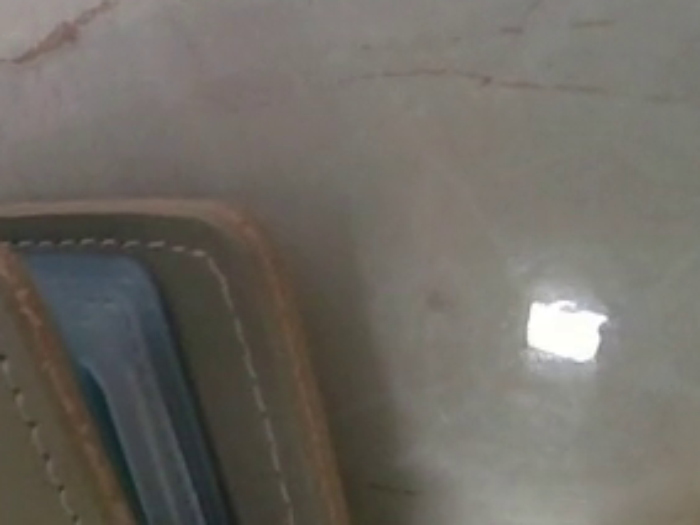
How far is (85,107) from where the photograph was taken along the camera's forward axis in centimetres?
8.6

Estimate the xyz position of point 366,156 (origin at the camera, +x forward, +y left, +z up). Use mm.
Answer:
(78, -1, 8)

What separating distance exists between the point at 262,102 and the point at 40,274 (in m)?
0.024

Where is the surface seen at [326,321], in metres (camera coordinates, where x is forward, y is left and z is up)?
(0.086, 0.002, -0.005)

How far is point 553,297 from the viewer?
0.078 metres

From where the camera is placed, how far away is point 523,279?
0.256 ft

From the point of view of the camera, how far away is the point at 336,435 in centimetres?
9.1

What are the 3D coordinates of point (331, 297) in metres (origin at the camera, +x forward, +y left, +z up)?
(0.085, 0.002, -0.003)

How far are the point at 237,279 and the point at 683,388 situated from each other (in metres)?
0.034

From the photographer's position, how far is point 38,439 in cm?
7.4

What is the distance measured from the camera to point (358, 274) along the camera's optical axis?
83mm

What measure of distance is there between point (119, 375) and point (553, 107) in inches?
1.53

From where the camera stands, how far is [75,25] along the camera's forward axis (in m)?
0.083

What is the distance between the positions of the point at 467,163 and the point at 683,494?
3.1 cm

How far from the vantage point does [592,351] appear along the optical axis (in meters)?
0.079

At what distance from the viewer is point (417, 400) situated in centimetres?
8.6

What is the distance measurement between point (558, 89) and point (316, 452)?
0.033 m
